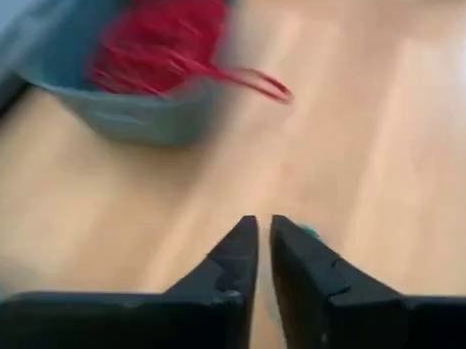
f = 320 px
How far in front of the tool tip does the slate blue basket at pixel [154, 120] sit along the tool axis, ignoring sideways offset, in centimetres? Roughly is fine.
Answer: 8 cm.
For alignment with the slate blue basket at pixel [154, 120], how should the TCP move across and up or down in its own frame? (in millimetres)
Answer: 55 mm to the left; 22 mm up.
